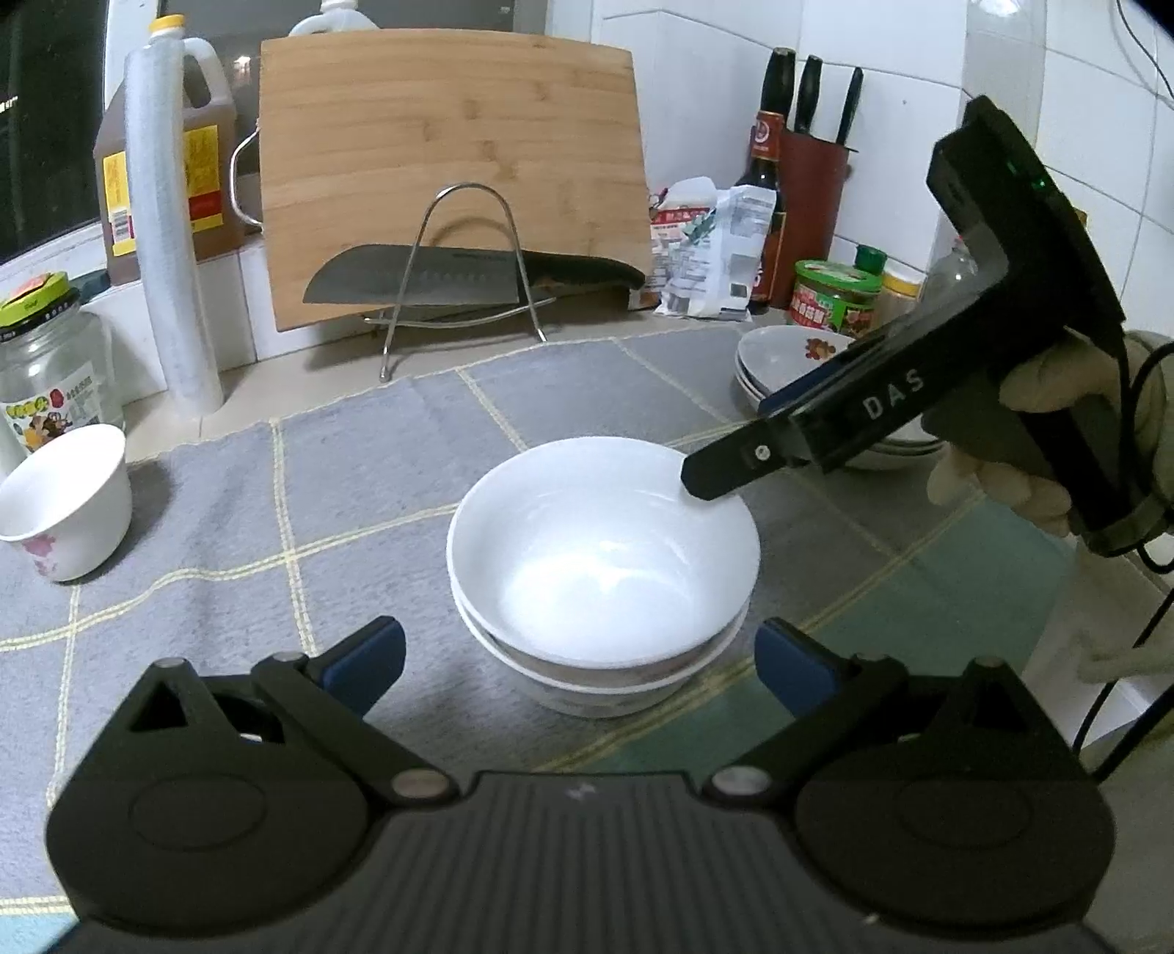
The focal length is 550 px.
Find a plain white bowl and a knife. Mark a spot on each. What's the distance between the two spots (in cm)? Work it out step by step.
Plain white bowl: at (585, 558), depth ≈ 22.7 cm
Knife: at (858, 74), depth ≈ 45.3 cm
Gap across the image ≈ 63.0 cm
Depth gap = 45.3 - 22.7 = 22.6 cm
Distance = √(gap across the image² + depth gap²) = √(63.0² + 22.6²) = 66.9 cm
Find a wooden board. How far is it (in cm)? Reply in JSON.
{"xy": [373, 120], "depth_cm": 33.1}
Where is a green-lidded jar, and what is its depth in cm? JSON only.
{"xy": [833, 296], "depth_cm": 50.7}
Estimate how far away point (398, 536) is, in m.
0.272
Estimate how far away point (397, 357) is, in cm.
44.1
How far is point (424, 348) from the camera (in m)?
0.459
